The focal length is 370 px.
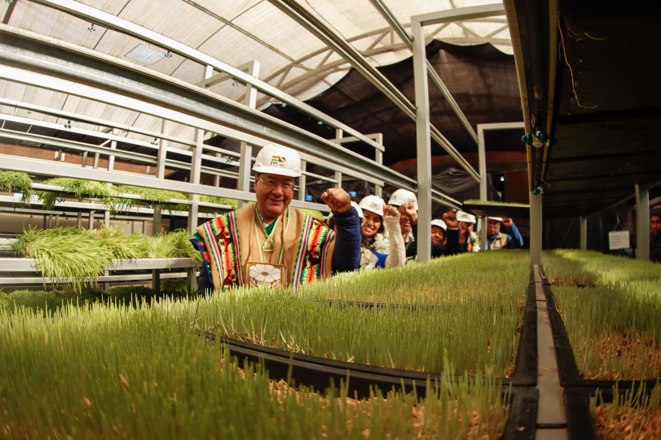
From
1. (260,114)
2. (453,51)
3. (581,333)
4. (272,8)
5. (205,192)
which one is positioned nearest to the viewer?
(581,333)

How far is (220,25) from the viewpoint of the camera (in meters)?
3.76

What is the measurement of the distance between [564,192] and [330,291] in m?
1.51

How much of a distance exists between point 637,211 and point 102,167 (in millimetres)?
4903

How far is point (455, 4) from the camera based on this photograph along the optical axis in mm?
4184

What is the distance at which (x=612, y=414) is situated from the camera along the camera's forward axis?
0.94ft

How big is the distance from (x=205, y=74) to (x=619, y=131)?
2.33 meters

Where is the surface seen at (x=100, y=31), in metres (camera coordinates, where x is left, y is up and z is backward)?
(2.01, 1.65, -3.23)

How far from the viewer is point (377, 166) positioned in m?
1.48

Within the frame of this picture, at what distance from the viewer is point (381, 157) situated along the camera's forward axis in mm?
3041

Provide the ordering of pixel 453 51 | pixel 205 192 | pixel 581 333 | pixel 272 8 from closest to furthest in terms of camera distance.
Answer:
pixel 581 333, pixel 205 192, pixel 272 8, pixel 453 51

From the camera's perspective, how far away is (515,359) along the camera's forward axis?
401mm

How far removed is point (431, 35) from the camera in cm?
490

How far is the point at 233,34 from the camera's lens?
4.02 meters

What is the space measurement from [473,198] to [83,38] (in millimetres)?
5960

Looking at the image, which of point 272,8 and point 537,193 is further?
point 272,8

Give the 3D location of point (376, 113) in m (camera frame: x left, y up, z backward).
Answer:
(-0.75, 1.72, -5.98)

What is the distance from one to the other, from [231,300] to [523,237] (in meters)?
6.65

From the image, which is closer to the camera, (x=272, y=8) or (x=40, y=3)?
(x=40, y=3)

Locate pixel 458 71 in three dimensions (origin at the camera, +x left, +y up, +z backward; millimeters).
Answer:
(-1776, 2075, -5160)

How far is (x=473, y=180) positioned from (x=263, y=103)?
3.68m

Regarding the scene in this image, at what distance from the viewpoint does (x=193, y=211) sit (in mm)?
1826

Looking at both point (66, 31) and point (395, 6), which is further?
point (395, 6)
